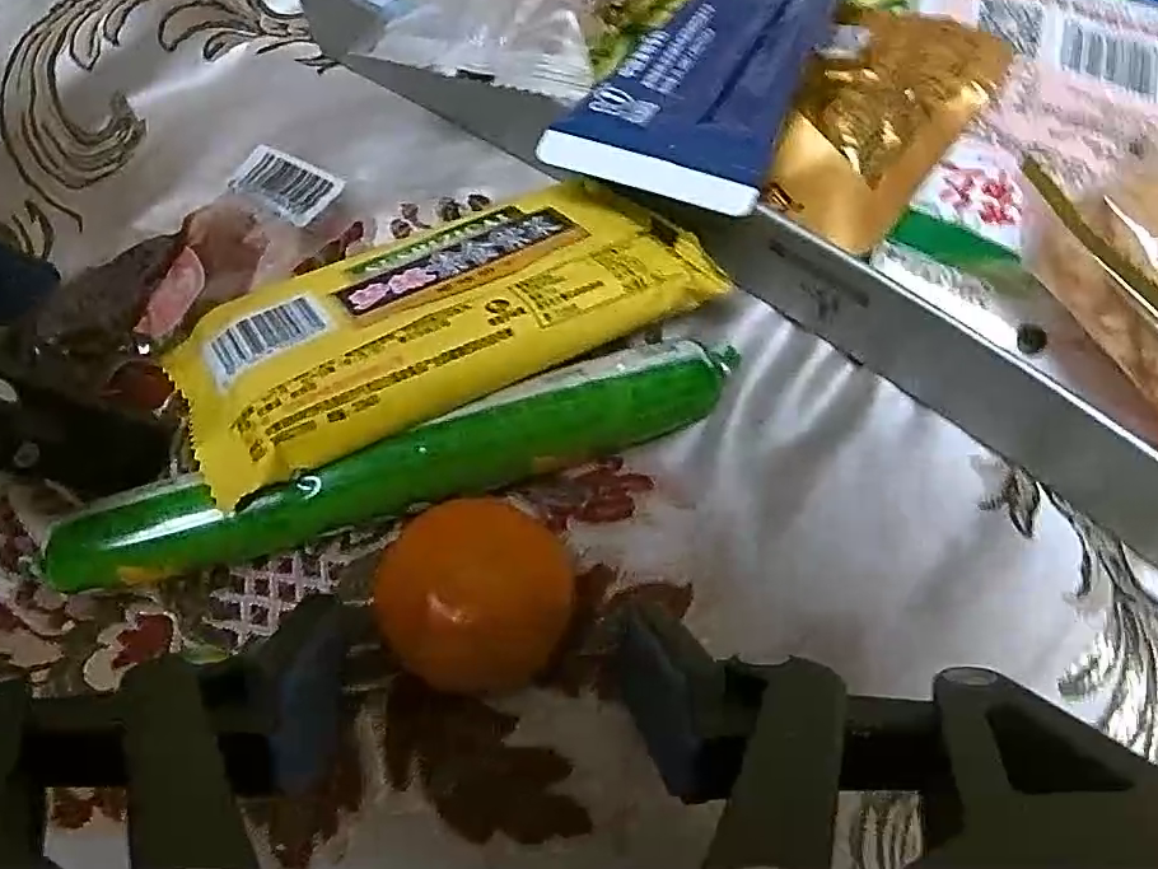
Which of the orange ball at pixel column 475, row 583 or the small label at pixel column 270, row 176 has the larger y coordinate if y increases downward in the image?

the orange ball

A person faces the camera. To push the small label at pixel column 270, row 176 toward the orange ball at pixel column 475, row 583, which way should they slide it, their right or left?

left

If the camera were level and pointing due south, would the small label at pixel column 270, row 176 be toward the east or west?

east

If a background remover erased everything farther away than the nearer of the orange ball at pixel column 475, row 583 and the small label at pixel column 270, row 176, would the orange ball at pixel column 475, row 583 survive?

yes

